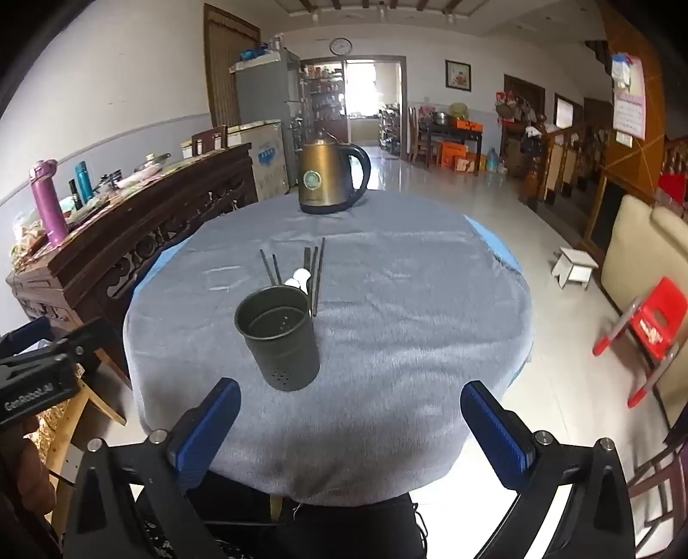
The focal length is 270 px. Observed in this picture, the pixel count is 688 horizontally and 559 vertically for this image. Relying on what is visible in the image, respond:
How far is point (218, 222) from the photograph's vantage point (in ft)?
2.288

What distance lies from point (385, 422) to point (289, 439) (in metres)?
0.099

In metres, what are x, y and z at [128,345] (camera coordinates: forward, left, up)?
(0.328, 0.369, -0.071)

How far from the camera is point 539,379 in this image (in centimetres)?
88.3

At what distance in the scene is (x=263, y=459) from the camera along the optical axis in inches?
8.48

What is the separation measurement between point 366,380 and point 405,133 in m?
4.631

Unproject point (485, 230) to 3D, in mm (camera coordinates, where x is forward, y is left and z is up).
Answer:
(590, -349, 184)

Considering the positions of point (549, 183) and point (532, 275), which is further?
point (549, 183)

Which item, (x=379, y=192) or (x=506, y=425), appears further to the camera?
(x=379, y=192)

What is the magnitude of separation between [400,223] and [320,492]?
577 mm

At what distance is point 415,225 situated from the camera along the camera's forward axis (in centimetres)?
60.6

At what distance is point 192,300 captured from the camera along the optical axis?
41.2 centimetres

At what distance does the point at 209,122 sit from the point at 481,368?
280.9 cm

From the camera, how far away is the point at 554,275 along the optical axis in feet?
4.575

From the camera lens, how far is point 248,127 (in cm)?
157.6

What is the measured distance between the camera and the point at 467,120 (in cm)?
325.9

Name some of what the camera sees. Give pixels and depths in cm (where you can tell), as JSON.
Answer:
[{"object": "cream sofa", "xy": [636, 240]}, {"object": "red stool", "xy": [654, 327]}, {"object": "chopsticks", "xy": [317, 274], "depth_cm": 45.4}, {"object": "holder", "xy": [280, 340], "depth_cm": 23.5}]

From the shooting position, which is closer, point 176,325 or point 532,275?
point 176,325
